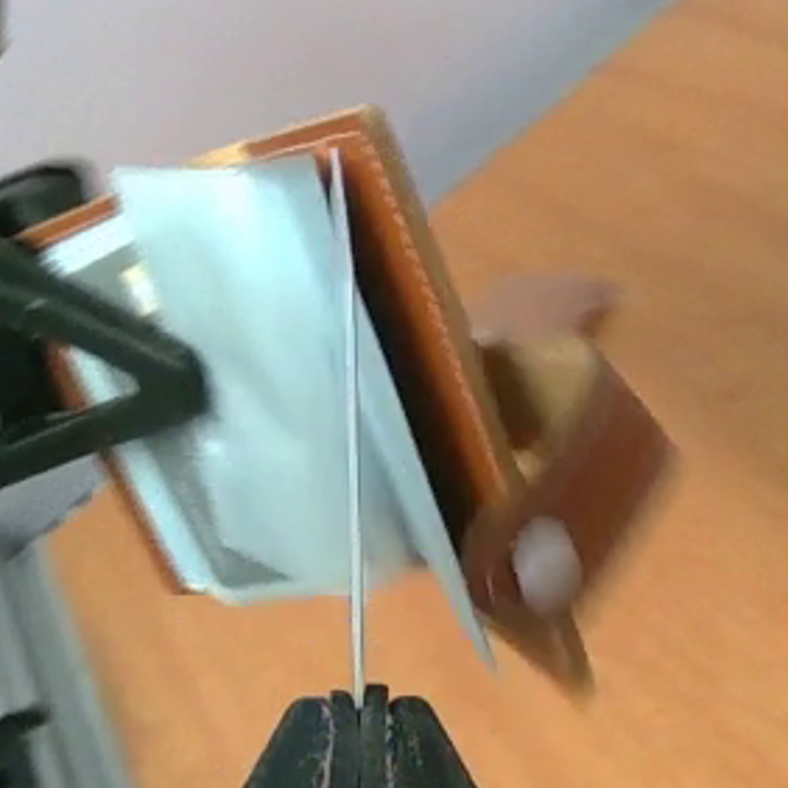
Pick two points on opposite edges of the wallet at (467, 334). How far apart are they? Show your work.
Physical size ≈ 10.5 cm
Edge pixels: (330, 118), (611, 562)
Apparent size = sqrt((611 - 330)^2 + (562 - 118)^2) = 525 px
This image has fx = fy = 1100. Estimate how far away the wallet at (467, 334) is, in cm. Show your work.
Distance = focal length * physical size / apparent size = 1100 * 10.5 / 525 = 22.0 cm
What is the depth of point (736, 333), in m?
0.585
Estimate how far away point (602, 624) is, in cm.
51.2
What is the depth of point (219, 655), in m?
0.625
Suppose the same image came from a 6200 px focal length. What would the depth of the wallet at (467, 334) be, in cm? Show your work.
Distance = focal length * physical size / apparent size = 6200 * 10.5 / 525 = 124.0 cm
